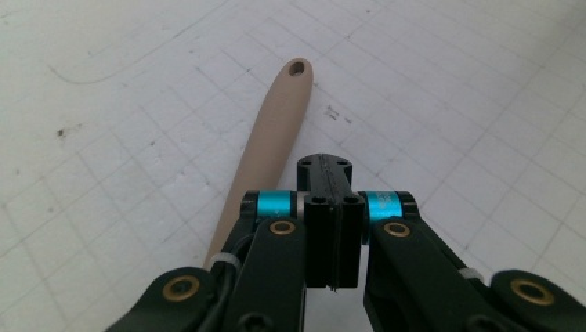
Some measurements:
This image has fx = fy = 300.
**Find the distance between the spot at pixel <561, 273> and the spot at pixel <384, 79>. (in inches) Leave out the unit.**
4.7

**In this picture, how far from the camera is the spot at pixel <487, 252>? (in inches) Leave out the unit.**
5.0

**Between the spot at pixel <60, 289> and the spot at pixel <452, 235>, what's the distance? (in inches) Leave out the unit.**
6.7

**Distance of the spot at pixel <384, 79> from the lens? (in inches) Leave out the unit.**
6.6

**Distance to the spot at pixel <561, 273> exceeds distance to the spot at pixel <358, 219> by how much? (in inches) Leave out the unit.**
1.9

**I want to know how far the spot at pixel <407, 29> is from the camera. (in inches) Leave out the unit.**
7.2

**I want to know how far the spot at pixel <452, 235> is from the camera. (in inches) Leave out the unit.**
5.1

